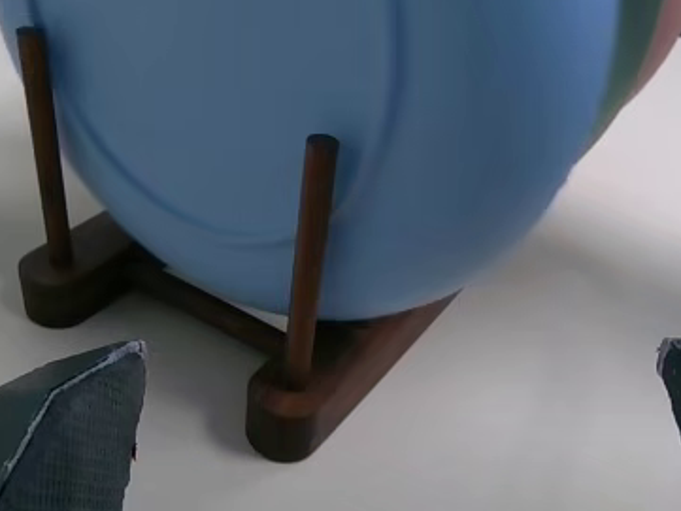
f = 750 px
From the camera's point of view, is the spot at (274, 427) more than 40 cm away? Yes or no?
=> No.
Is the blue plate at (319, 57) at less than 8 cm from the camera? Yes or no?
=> No.
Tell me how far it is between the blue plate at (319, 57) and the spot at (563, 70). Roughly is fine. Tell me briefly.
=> It's about 5 cm.
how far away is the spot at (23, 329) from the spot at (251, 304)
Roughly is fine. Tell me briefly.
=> My estimate is 8 cm.
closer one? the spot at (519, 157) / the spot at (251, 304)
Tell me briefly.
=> It's the spot at (519, 157).
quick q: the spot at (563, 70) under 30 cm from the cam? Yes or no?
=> Yes.
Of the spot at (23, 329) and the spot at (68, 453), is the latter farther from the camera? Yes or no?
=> No.
